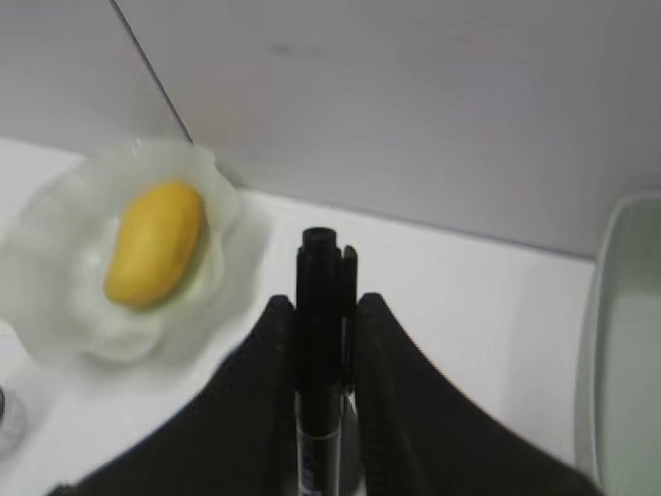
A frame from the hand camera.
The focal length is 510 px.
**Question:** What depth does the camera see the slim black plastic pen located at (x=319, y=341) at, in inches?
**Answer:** Roughly 4.3 in from the viewpoint.

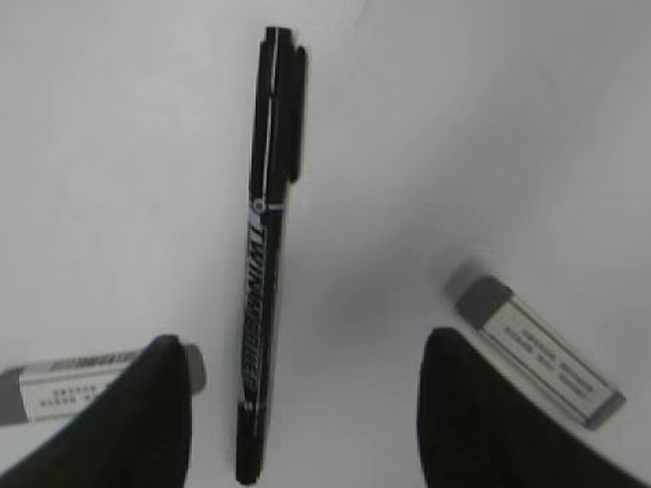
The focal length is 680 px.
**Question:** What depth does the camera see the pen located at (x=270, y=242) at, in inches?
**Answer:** Roughly 8.0 in from the viewpoint.

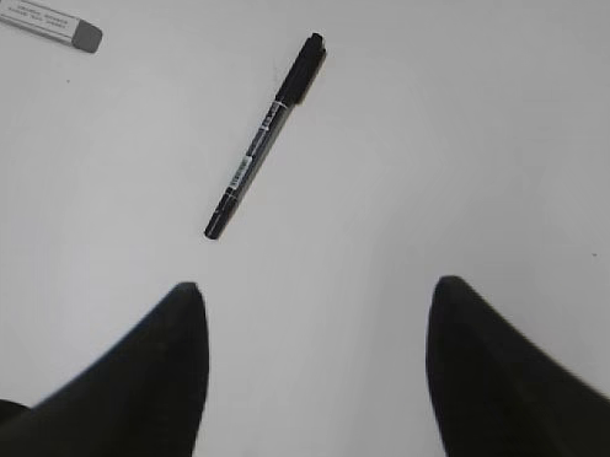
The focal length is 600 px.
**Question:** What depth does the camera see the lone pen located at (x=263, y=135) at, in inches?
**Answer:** Roughly 14.0 in from the viewpoint.

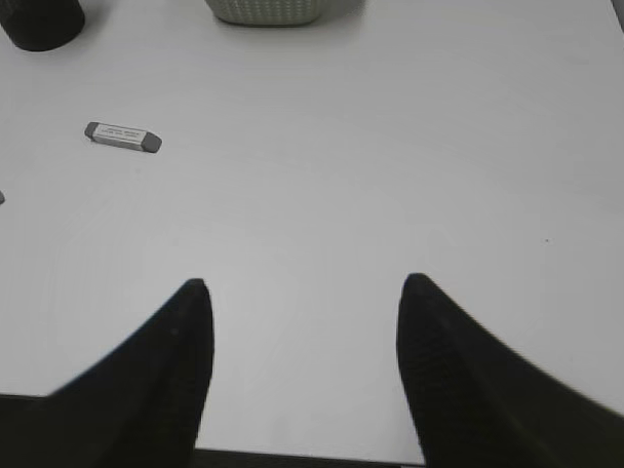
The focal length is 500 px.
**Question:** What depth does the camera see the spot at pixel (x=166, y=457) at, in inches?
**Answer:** Roughly 3.4 in from the viewpoint.

